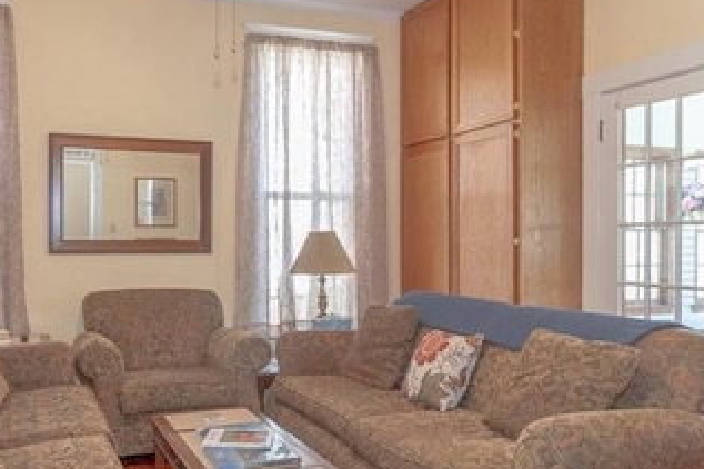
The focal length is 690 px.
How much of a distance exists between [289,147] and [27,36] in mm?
1852

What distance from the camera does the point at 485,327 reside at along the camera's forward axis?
3323 millimetres

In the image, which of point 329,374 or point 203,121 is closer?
point 329,374

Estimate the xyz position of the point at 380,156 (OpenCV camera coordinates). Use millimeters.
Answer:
(188, -566, 5196)

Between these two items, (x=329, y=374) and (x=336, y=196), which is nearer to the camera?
(x=329, y=374)

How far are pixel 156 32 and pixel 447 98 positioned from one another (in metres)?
2.02

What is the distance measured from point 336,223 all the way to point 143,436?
2.14 meters

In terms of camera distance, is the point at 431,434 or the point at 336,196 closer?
the point at 431,434

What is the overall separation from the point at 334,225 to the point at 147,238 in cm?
135

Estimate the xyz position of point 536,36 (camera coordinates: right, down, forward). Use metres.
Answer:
(1.06, -1.17, 4.35)

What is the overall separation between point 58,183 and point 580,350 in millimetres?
3195

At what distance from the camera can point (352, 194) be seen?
5.11 meters

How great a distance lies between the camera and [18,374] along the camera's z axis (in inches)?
131

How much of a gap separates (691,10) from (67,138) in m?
3.59

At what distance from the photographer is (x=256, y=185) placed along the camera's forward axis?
15.6 ft

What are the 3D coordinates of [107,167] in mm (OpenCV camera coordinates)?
(-1601, -435, 4375)

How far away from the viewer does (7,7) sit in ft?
13.3

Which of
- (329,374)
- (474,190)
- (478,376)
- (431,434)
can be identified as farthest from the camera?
(474,190)

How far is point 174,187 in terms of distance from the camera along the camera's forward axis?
4.58 meters

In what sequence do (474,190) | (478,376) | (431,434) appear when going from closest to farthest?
(431,434)
(478,376)
(474,190)

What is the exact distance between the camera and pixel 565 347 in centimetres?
267

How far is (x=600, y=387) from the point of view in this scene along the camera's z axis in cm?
246

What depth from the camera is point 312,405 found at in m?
3.29
